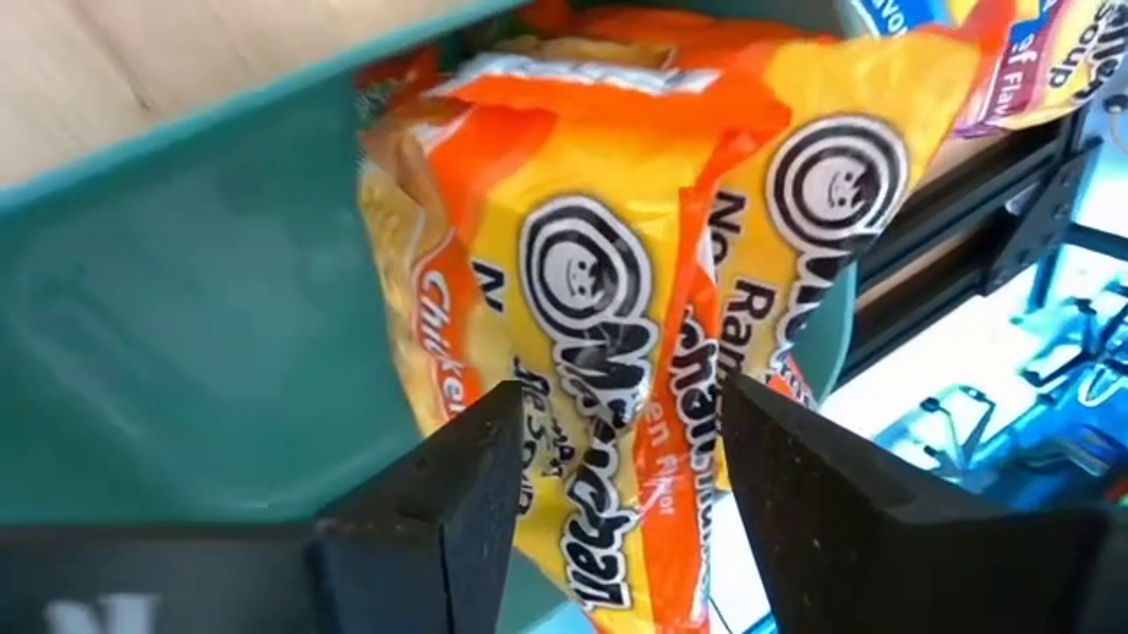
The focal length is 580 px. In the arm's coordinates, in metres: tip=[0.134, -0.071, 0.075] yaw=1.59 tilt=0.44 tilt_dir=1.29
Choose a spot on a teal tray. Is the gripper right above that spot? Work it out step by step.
Teal tray: pixel (177, 265)
Going straight down, the gripper lands at: (618, 413)
Gap right in the image ≈ -0.082 m
Gap up in the image ≈ 0.010 m
Image right, in the arm's axes = (cos(yaw), sin(yaw)) = (cos(1.59), sin(1.59)) = (-0.019, 1.000)
Image up, in the arm's axes = (-sin(yaw), cos(yaw)) = (-1.000, -0.019)
Move = gap right × image right + gap up × image up = -0.082 × (-0.019, 1.000) + 0.010 × (-1.000, -0.019) = (-0.008, -0.082) m
Target = tip + move = (0.134, -0.071) + (-0.008, -0.082) = (0.126, -0.153) m
Distance to move = √((-0.008)² + (-0.082)²) = 0.082 m
Lined up (within 0.02 m)? 0.082 ≥ 0.02, so no
